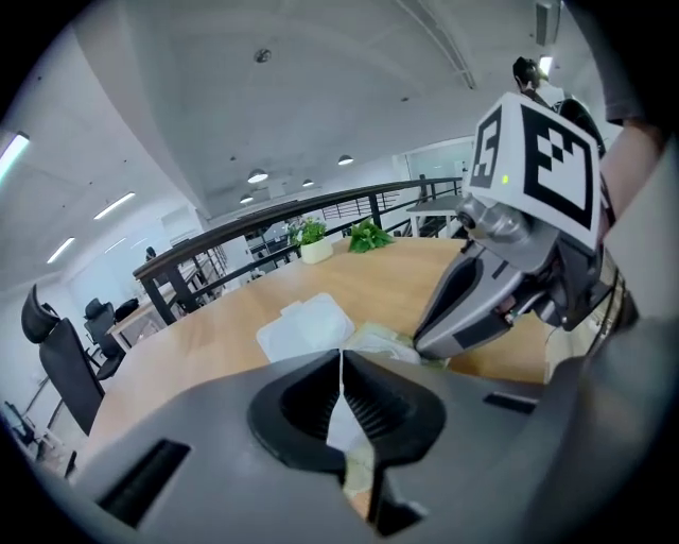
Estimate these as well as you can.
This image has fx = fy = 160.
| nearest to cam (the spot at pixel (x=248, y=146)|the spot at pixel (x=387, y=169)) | spot at pixel (x=248, y=146) |
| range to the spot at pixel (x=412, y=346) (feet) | 0.4 |
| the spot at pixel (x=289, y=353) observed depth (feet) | 0.5 |
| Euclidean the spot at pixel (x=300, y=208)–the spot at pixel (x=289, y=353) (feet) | 2.9 |
